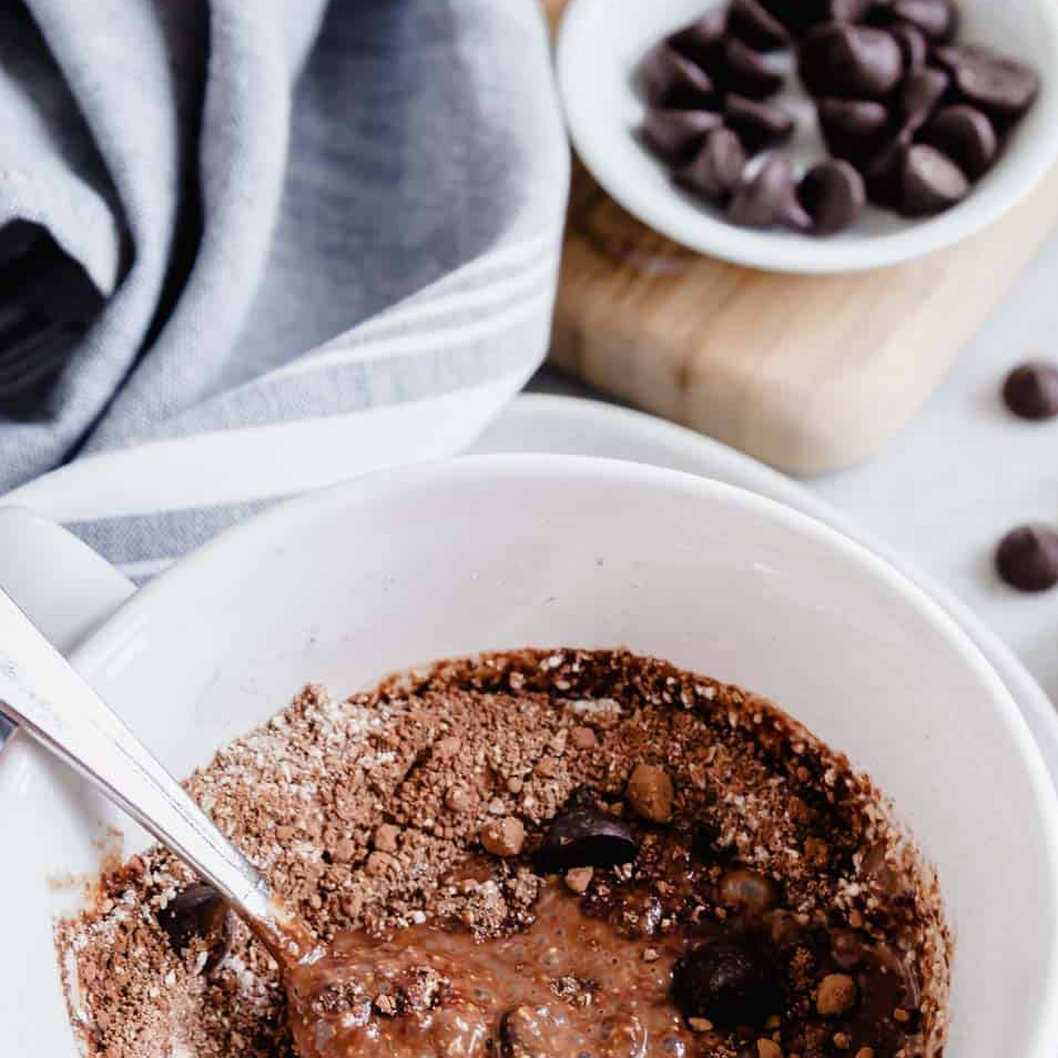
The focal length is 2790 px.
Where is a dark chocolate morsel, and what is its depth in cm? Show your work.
Location: (992, 81)
Opposite edges: (935, 52), (1034, 103)
Apparent size = √((1034 − 935)² + (103 − 52)²) = 111 px
True size ≈ 1.4 cm
Depth = focal length × true size / apparent size = 2790 × 1.4 / 111 = 35.2 cm
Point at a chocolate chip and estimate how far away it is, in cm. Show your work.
Location: (585, 841)
Opposite edges: (532, 856), (632, 834)
Apparent size = √((632 − 532)² + (856 − 834)²) = 102 px
True size ≈ 1.0 cm
Depth = focal length × true size / apparent size = 2790 × 1.0 / 102 = 27.4 cm
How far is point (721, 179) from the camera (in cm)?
33.8
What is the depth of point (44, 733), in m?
0.248
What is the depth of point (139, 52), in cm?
31.1
